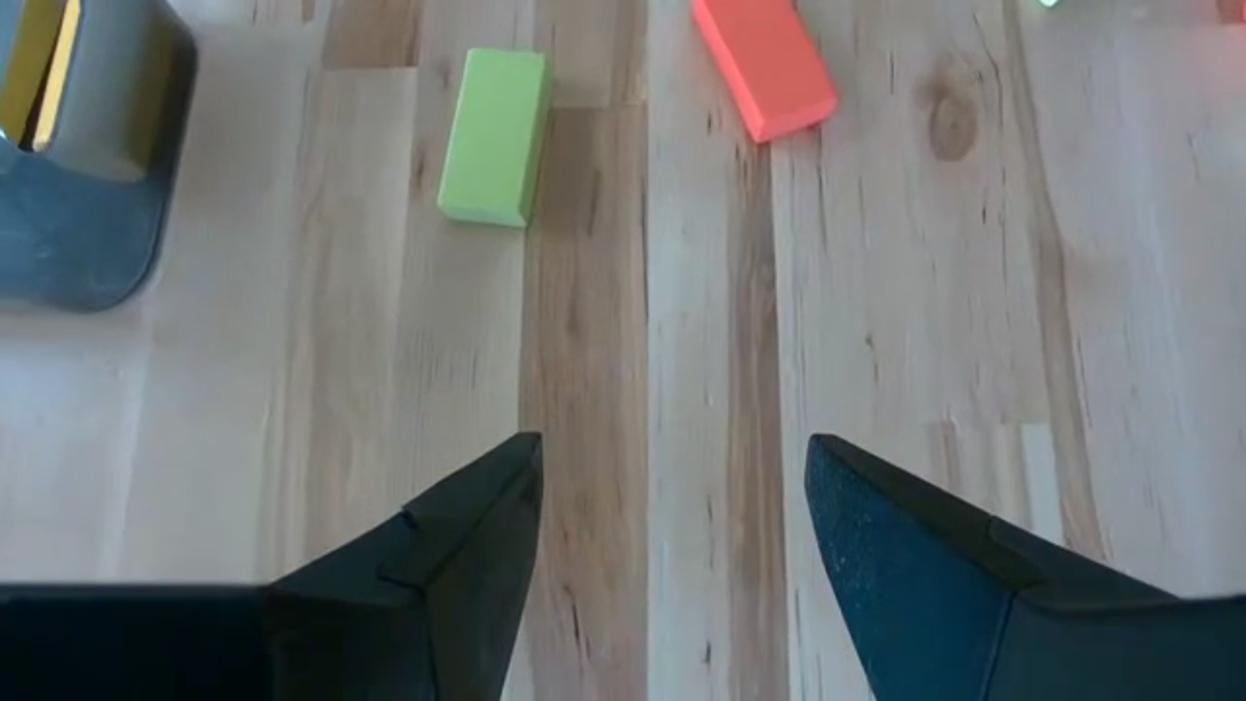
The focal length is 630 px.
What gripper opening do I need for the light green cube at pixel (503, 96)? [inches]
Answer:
about 1.2 inches
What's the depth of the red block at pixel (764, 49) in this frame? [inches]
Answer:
about 8.6 inches
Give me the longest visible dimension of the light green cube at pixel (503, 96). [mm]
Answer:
about 62 millimeters
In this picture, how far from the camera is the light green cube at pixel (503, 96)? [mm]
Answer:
about 219 millimeters
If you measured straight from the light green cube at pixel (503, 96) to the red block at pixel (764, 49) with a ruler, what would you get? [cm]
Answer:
about 9.2 centimeters
